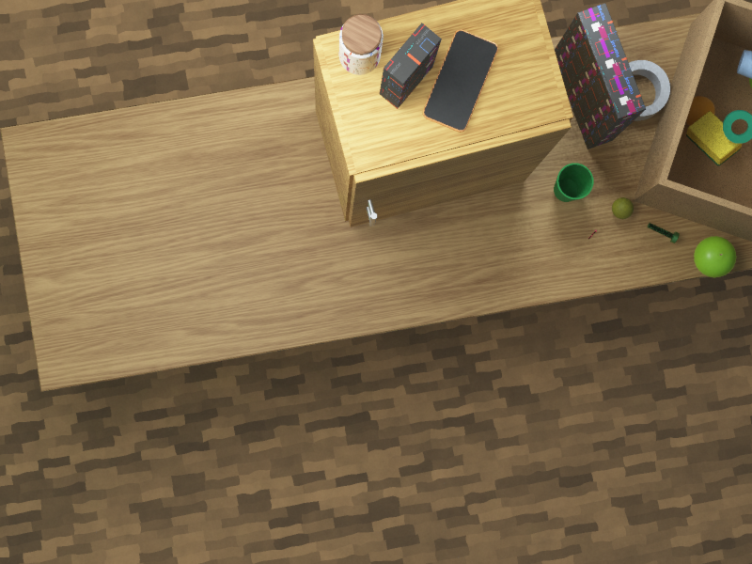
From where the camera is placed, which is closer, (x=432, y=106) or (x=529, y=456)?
(x=432, y=106)

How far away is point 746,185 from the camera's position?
2.886 meters

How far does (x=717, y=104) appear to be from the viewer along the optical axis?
114.11 inches

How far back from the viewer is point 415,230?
285.8 centimetres

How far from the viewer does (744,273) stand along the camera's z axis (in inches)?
138.13

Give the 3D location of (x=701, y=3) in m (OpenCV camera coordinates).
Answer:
(0.801, -0.685, 3.564)

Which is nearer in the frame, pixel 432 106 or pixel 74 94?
pixel 432 106

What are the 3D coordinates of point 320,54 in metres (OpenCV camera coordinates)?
(-0.089, -0.363, 2.309)

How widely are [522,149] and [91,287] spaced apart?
925mm

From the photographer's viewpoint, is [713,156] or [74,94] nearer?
[713,156]

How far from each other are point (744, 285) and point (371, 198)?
1.342 meters

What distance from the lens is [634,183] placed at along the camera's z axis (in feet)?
9.454

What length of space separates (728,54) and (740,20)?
151mm

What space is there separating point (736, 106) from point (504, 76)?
77.9 cm

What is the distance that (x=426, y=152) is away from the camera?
90.62 inches

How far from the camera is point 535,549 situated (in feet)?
11.265

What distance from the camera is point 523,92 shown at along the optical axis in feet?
7.597
